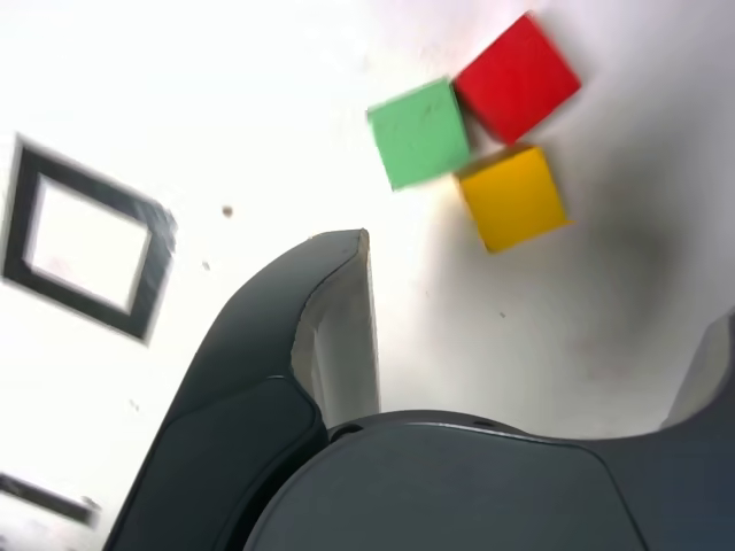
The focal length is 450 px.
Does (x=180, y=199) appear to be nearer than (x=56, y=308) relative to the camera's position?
Yes

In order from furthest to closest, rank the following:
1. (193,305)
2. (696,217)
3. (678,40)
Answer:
(193,305) > (696,217) > (678,40)

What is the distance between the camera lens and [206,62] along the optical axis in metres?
0.240

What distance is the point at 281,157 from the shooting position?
25.3 centimetres

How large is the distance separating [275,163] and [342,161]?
0.039 metres

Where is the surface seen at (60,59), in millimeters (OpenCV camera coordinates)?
(-168, -120, 246)

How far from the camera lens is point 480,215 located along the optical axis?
215mm

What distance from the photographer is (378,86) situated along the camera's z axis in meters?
0.237

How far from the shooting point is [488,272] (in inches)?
10.42

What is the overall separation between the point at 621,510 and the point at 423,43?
0.230m

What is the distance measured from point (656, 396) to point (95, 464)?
1.319 ft

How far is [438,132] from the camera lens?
204mm

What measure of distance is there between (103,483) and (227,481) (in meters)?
0.368

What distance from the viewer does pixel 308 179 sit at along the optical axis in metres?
0.256

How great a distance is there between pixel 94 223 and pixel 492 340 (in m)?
0.258

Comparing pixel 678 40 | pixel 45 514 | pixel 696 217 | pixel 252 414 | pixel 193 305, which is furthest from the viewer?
pixel 45 514

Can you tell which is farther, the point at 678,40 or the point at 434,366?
the point at 434,366

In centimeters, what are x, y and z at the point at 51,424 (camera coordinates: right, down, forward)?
(-23.4, 11.1, 33.2)

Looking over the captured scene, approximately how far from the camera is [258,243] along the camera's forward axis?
0.890 feet

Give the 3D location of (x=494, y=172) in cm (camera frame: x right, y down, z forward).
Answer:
(6.1, -4.8, 20.8)

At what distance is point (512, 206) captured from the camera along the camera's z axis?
0.697 ft

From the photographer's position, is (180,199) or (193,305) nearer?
(180,199)
